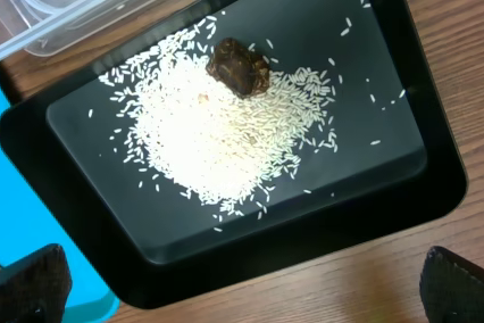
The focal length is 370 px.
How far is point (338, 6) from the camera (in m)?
0.232
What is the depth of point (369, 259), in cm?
30.4
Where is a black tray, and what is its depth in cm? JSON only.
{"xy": [386, 187], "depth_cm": 27.5}
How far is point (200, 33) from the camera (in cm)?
24.8
